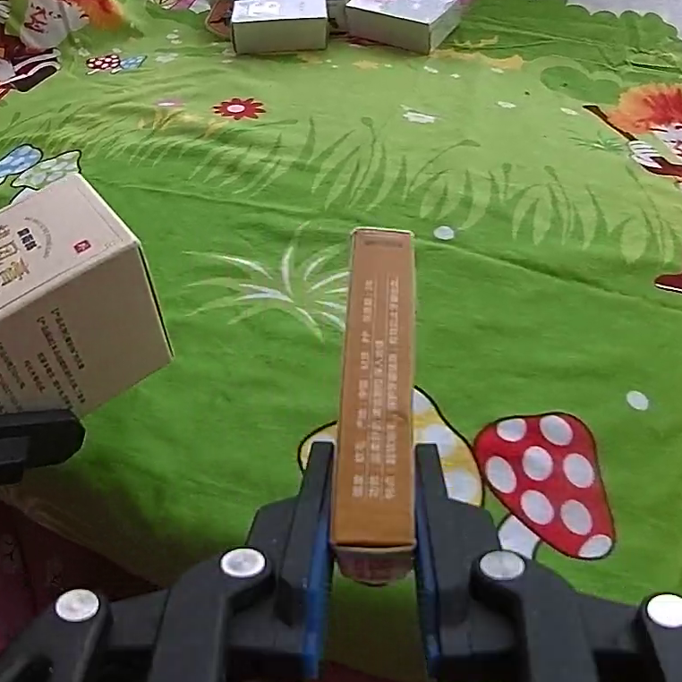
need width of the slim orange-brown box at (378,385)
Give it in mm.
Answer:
14
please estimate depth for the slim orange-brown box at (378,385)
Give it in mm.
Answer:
109
